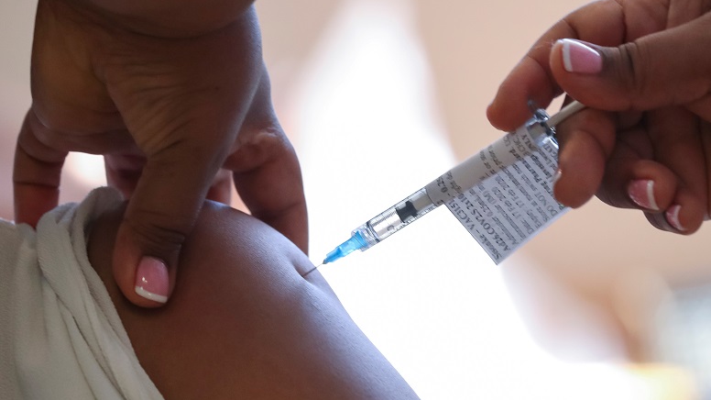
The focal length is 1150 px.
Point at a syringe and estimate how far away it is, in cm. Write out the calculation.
Pixel: (451, 183)
Endpoints: (322, 262), (581, 105)
Span in the image = √((581 − 322)² + (262 − 105)²) = 303 px
Physical span ≈ 9.3 cm
Distance from the camera = focal length × physical span / span in the image = 1150 × 9.3 / 303 = 35.3 cm
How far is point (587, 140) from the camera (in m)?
0.336
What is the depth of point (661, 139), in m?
0.374
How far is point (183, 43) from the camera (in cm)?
31.0
